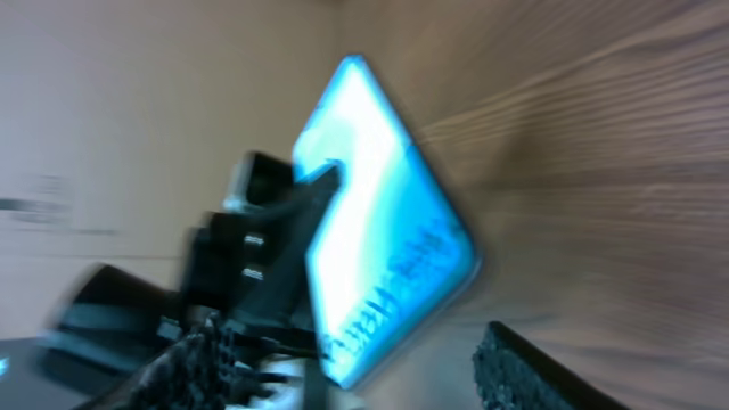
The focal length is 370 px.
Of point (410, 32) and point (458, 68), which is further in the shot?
point (410, 32)

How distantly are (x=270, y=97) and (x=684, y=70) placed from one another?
0.759m

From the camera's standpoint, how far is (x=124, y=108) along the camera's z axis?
73.0 centimetres

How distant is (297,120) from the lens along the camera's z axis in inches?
33.12

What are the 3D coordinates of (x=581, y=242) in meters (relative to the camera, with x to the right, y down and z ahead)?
(0.135, 0.024, 0.224)

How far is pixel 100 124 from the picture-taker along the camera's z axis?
28.25 inches

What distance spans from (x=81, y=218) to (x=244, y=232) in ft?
2.294

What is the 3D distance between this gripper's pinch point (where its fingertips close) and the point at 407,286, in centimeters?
2.8

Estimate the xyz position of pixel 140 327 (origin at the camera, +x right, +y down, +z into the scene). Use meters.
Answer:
(-0.132, 0.074, 0.219)

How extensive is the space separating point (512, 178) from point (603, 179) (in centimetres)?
7.7

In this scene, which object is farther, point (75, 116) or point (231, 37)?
point (231, 37)

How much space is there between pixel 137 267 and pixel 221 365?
2.605 feet

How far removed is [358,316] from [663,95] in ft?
0.609

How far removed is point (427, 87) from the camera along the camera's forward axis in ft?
1.393

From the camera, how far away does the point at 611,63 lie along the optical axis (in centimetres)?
21.0

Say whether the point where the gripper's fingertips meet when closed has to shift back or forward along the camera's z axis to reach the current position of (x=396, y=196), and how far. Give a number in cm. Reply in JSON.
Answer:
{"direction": "forward", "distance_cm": 3.5}

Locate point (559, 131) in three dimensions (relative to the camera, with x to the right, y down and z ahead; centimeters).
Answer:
(13.1, -4.8, 24.3)

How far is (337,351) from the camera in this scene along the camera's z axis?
0.452 feet

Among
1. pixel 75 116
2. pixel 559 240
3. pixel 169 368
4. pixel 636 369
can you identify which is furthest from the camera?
pixel 75 116

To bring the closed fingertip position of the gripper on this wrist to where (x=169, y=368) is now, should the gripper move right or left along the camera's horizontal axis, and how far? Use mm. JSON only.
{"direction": "left", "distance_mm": 35}

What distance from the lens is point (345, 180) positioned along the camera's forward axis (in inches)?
6.38

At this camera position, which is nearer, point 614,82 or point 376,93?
point 376,93

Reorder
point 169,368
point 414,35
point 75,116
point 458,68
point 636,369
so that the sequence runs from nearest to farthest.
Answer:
point 169,368, point 636,369, point 458,68, point 414,35, point 75,116

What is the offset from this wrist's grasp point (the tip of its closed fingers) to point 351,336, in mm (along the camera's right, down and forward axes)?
(-3, 13, 39)

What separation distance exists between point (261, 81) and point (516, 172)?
26.73 inches

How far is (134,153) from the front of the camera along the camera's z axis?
2.421 feet

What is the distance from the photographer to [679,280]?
173mm
